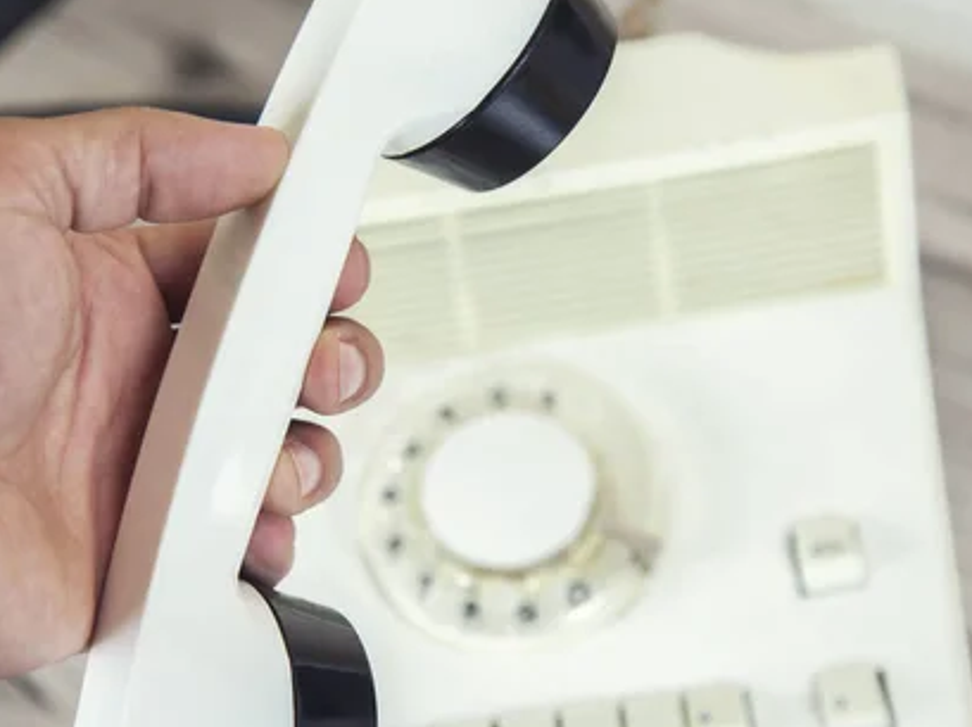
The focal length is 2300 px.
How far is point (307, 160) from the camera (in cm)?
51.6
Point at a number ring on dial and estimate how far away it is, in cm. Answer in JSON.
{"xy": [509, 585], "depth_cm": 59.9}
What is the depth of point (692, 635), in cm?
59.6
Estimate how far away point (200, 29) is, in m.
0.765
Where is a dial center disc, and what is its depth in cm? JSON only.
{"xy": [509, 490], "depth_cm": 60.1}
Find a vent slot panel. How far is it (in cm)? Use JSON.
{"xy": [626, 255], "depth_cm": 62.6}
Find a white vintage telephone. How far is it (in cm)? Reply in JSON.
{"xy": [652, 478], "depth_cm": 61.4}
